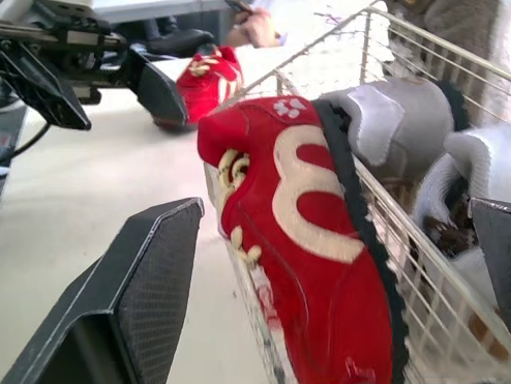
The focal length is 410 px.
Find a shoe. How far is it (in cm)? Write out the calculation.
Position in the image: (292, 206)
Endpoints: (254, 269), (373, 227)
Apparent size = √((373 - 254)² + (269 - 227)²) = 126 px
Actual size ≈ 5.6 cm
Distance = focal length × actual size / apparent size = 410 × 5.6 / 126 = 18.2 cm
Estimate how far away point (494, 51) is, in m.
0.24
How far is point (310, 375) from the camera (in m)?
0.16
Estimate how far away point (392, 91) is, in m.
0.22
